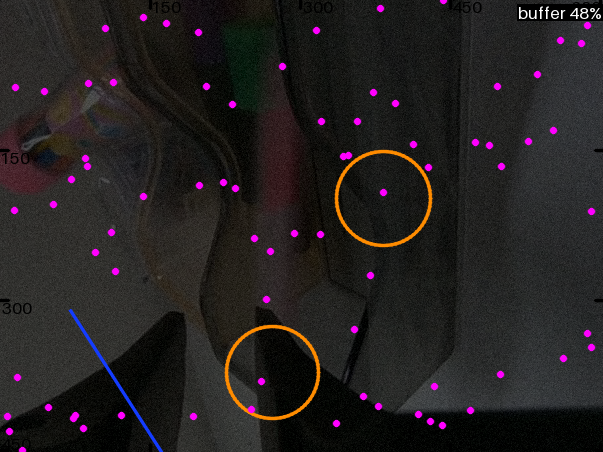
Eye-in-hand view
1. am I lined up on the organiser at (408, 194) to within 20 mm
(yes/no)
No
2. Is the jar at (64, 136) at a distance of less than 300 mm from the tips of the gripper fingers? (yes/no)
Yes
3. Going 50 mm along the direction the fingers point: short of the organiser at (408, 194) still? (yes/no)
No
